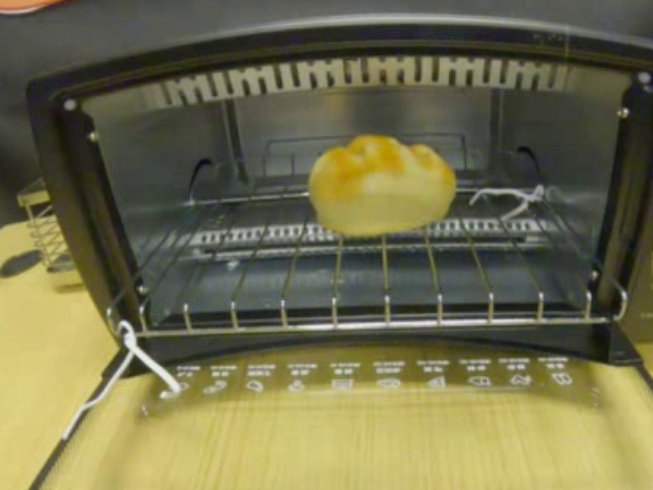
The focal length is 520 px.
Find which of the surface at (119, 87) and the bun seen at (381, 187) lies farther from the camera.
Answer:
bun seen at (381, 187)
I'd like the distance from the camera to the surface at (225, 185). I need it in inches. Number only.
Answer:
15.6
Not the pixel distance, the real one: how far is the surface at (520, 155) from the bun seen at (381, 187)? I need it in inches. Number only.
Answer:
6.8
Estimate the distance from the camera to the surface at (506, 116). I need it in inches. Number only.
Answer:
14.9
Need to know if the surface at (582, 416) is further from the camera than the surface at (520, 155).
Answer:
no
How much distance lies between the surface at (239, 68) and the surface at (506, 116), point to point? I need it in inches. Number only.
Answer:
9.9
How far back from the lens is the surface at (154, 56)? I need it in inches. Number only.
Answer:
7.4
